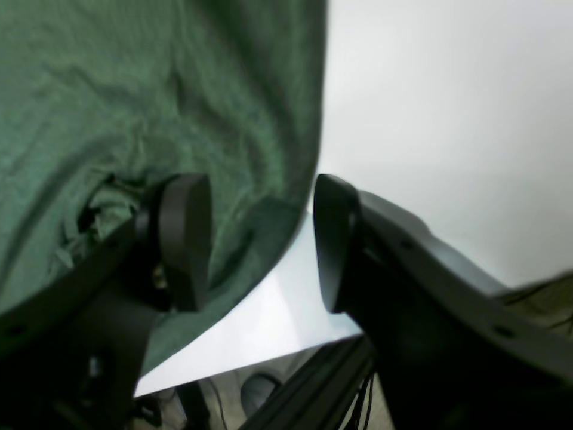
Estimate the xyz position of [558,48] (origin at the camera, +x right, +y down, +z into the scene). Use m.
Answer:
(0.076, -0.046, 0.093)

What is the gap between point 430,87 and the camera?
111 mm

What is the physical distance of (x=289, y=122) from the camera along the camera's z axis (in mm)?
138

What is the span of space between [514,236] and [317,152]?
0.07 metres

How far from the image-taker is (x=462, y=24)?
4.14 inches

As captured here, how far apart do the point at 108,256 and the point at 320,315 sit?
0.300ft

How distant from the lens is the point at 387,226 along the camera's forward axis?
0.09 meters

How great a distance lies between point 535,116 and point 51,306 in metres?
0.13

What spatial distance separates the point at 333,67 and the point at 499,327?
4.18 inches

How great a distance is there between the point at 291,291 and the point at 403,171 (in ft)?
0.23

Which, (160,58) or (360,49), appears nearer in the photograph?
(360,49)

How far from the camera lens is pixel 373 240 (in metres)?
0.08

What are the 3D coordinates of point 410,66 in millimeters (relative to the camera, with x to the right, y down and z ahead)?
(43, -51, 114)

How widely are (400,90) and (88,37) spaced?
207 millimetres

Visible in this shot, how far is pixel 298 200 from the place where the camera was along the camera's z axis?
0.14 meters

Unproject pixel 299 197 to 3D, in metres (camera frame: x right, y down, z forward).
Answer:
(0.006, -0.008, 0.141)

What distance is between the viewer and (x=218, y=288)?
16.6 centimetres

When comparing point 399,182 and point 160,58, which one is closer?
point 399,182

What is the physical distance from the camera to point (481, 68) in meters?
0.10

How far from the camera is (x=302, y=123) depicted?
0.446ft
